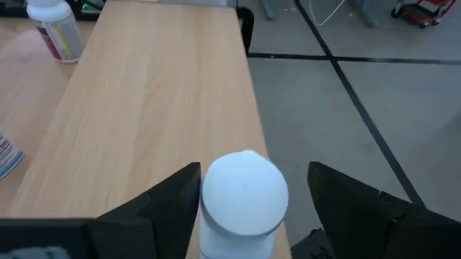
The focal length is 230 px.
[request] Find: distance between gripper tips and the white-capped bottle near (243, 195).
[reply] 0.8 inches
